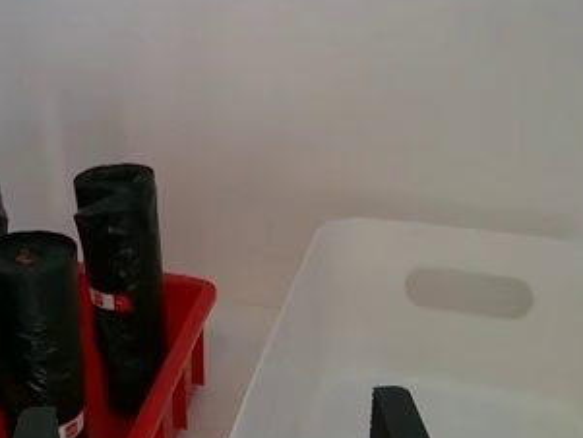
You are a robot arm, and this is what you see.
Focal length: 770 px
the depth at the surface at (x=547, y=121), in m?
0.527

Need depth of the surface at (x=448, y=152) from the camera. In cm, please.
54.8

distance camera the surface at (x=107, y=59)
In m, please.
0.561

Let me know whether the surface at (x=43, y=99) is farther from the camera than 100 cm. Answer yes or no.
No

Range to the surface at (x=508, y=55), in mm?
513

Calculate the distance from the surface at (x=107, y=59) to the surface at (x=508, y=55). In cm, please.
28.4

